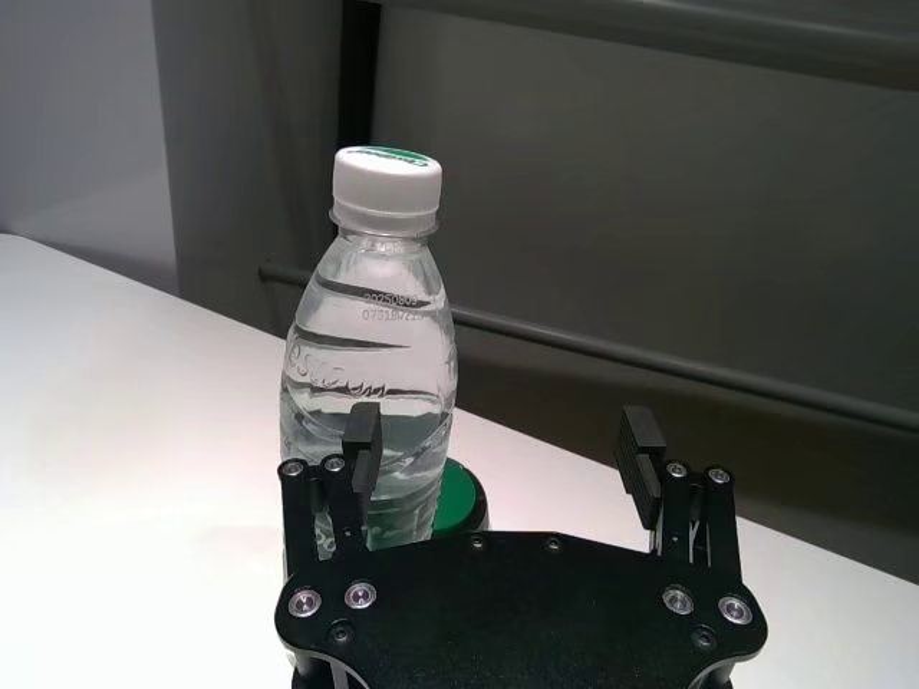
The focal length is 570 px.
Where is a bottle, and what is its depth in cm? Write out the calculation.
Pixel: (371, 330)
Edge pixels: (289, 335), (455, 358)
Span in the image = sqrt((455 - 289)^2 + (358 - 335)^2) = 168 px
Real span: about 5.3 cm
Depth = focal length * real span / span in the image = 570 * 5.3 / 168 = 18.0 cm
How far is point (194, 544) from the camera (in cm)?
30.0
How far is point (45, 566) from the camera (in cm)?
27.6
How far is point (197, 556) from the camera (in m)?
0.294
